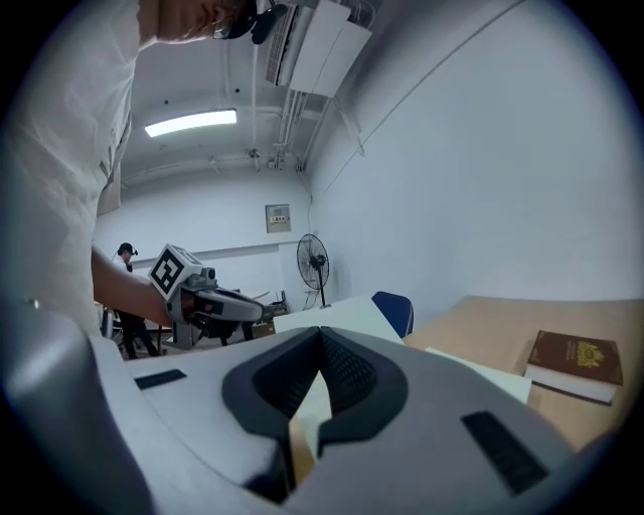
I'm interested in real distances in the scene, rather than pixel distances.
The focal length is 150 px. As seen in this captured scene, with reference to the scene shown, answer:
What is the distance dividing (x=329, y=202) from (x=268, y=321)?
2.125 m

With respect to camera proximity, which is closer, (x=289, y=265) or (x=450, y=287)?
(x=450, y=287)

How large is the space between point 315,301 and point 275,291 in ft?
2.551

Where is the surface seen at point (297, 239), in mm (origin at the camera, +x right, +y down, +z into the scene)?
(-471, -264, 2839)

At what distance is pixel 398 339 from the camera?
37.4cm

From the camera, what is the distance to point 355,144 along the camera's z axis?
4.390ft

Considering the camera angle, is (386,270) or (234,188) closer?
(386,270)

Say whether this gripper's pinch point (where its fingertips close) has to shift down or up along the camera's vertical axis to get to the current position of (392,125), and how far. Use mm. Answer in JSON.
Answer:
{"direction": "up", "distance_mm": 1056}

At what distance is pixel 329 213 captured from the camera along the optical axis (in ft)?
7.247

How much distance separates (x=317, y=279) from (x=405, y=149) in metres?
1.979

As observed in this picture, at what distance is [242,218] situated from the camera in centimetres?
253.8

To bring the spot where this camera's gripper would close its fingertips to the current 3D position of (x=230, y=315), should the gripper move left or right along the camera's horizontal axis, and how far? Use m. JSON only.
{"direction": "left", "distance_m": 0.131}

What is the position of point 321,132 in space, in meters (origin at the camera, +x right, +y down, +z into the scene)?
(-0.013, -1.892, 1.997)

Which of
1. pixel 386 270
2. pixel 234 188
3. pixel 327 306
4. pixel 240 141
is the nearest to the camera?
pixel 327 306

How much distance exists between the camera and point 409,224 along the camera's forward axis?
983mm

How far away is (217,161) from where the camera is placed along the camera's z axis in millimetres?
2065

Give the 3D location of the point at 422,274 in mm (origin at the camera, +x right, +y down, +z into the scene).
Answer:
(677, 138, 921)

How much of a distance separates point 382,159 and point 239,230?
2.462 metres

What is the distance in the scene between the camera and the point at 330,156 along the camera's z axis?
1.935 meters

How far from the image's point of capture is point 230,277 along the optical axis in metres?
2.445

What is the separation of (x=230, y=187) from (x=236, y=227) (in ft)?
2.642

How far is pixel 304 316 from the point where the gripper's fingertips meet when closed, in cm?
33.7

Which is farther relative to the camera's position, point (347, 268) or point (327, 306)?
point (347, 268)

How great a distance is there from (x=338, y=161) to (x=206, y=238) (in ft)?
8.192

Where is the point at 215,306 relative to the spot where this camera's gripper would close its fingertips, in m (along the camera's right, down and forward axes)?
(-0.151, 0.025, 0.086)

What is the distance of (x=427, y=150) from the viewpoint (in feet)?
2.397

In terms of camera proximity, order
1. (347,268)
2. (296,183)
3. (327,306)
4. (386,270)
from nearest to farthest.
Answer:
(327,306) → (386,270) → (347,268) → (296,183)
